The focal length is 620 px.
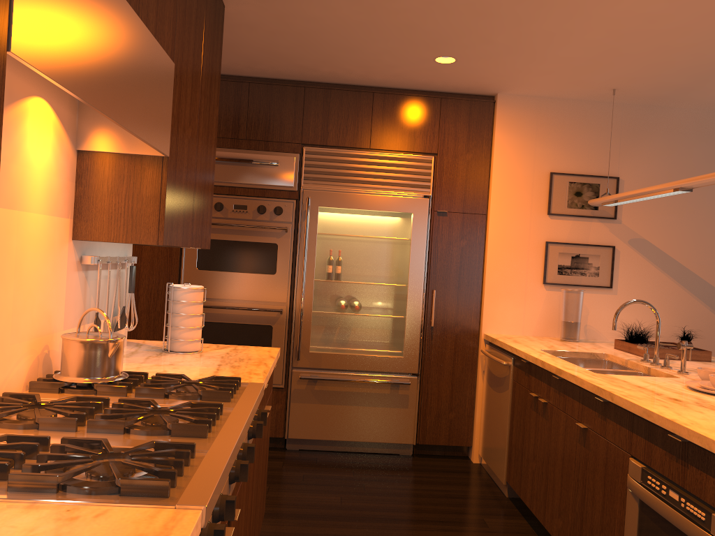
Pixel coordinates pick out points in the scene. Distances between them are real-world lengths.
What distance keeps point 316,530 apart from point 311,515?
177mm

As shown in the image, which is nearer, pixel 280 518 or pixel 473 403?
pixel 280 518

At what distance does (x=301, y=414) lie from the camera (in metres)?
4.28

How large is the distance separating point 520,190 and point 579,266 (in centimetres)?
68

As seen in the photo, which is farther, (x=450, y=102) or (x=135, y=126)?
(x=450, y=102)

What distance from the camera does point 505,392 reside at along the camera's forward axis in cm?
379

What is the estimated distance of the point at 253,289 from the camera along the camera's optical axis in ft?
14.0

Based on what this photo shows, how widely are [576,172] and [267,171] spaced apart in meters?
2.16

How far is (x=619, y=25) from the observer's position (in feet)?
9.91

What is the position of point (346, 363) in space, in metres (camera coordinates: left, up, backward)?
(0.08, -0.67, -4.30)

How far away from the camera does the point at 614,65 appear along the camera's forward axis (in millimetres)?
3603

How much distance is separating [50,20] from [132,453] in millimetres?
859

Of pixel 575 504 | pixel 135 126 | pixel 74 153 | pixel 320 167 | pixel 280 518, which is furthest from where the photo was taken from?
pixel 320 167

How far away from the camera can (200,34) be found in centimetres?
249

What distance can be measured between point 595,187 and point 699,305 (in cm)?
114

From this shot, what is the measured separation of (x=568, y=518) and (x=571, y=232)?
7.08 ft

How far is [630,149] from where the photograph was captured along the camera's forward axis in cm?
437

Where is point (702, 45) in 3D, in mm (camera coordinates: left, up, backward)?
(-1786, 1153, -3210)

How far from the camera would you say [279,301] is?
4.28 metres

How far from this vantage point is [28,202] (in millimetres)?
1779

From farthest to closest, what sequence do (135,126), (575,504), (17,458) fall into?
(575,504), (135,126), (17,458)

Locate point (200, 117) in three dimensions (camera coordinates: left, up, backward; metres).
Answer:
(0.66, 0.63, -2.58)

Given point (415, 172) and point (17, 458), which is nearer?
point (17, 458)
